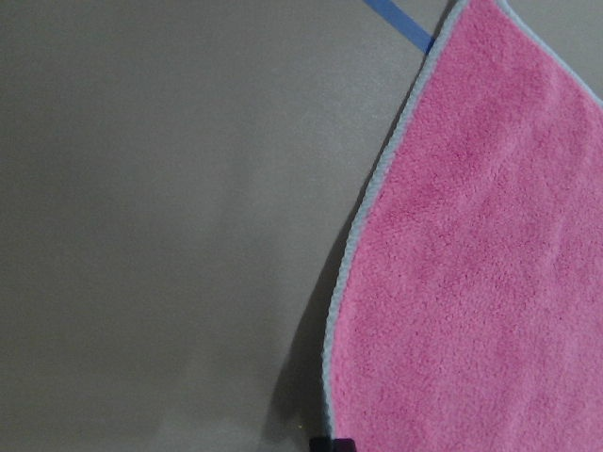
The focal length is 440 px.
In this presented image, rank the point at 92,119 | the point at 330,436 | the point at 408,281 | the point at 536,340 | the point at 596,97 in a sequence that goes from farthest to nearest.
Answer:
the point at 596,97, the point at 536,340, the point at 408,281, the point at 330,436, the point at 92,119

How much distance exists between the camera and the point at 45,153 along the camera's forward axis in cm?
14.4

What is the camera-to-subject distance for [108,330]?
0.492 ft

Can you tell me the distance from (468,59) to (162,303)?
185 mm

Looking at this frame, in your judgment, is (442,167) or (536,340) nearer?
(442,167)

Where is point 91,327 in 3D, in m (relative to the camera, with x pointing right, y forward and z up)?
(-0.071, 0.148, -0.034)

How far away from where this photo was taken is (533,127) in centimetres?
23.5

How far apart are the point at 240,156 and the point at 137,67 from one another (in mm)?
48

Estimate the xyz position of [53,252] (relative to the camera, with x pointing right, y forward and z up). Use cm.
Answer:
(-8.2, 14.4, -0.8)

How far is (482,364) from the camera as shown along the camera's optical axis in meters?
0.216

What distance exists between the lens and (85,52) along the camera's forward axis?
0.150 meters

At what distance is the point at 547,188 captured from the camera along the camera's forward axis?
238 millimetres

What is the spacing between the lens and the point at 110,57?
0.153 meters

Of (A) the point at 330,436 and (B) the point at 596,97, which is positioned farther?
(B) the point at 596,97

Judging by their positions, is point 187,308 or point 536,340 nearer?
point 187,308

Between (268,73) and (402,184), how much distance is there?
3.01 inches

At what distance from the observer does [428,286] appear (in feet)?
0.667

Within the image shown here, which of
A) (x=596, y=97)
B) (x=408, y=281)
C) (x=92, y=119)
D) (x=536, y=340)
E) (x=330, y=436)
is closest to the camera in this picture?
(x=92, y=119)

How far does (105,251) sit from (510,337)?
19.6cm

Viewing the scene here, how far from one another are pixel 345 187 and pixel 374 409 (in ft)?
0.316

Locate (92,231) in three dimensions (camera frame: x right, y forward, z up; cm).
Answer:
(-7.1, 14.9, -0.1)

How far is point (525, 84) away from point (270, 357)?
19.3 cm

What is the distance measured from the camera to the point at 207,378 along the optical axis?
163mm
